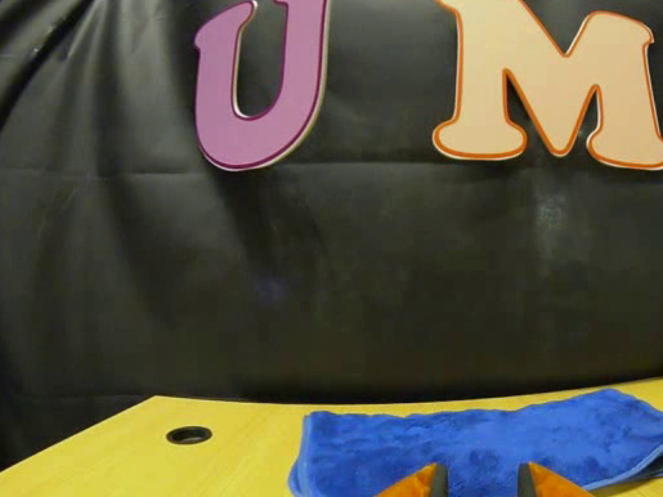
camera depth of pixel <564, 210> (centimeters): 44.3
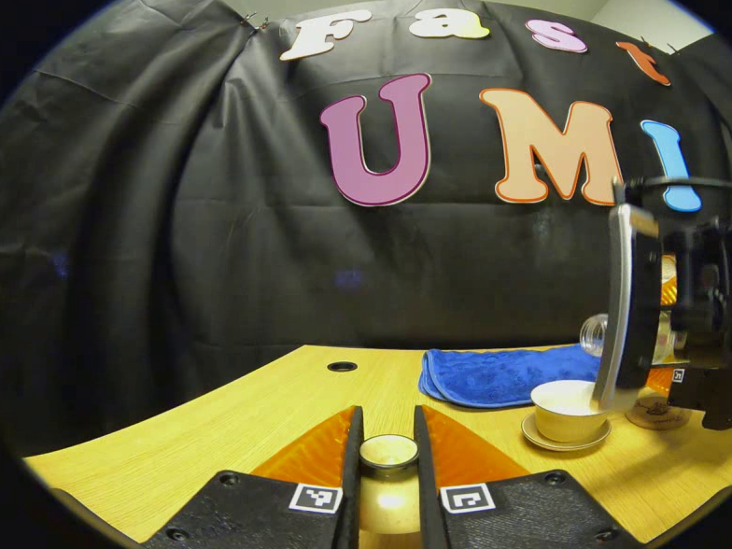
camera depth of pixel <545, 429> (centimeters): 19.0
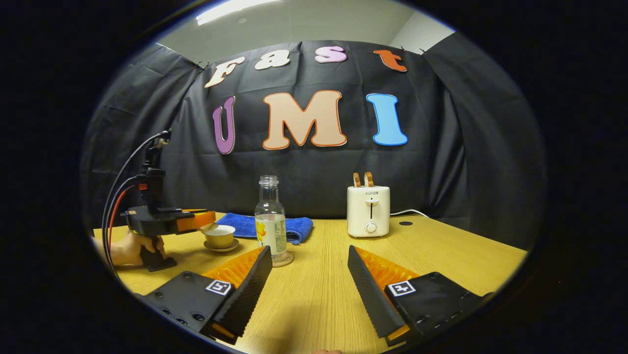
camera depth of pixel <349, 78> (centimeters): 64.6
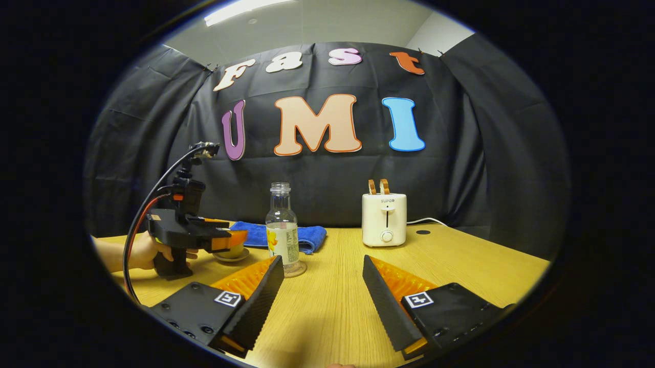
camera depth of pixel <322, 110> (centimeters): 65.5
